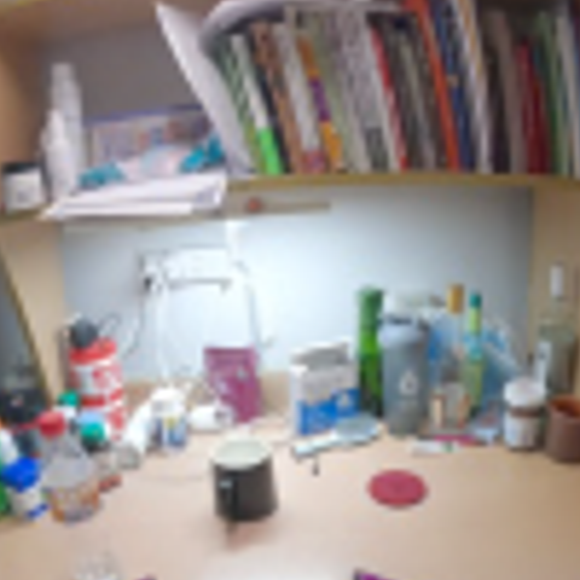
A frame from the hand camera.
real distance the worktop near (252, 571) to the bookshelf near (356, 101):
27.3 inches
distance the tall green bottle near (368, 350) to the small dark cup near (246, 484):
15.0 inches
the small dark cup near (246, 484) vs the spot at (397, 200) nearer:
The small dark cup near (246, 484)
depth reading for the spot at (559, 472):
29.6 inches
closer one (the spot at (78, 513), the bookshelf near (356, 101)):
The spot at (78, 513)
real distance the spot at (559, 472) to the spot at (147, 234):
37.6 inches
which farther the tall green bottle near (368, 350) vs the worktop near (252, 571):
The tall green bottle
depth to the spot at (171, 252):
43.3 inches
